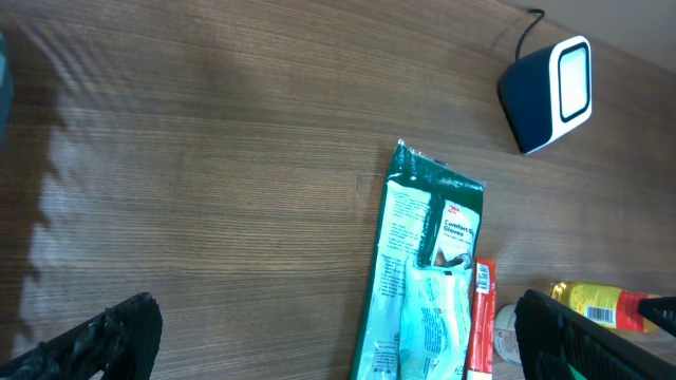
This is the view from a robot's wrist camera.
If a tape measure were stretched from the teal foil pouch near column 433, row 198 to the yellow bottle near column 604, row 302, which way would it unroll in the image, right or left?
1: left
2: right
=> 2
If the teal foil pouch near column 433, row 198 were packed so it is in the same image column as the yellow bottle near column 604, row 302, would that mean pushing it right?
1: no
2: yes
=> 2
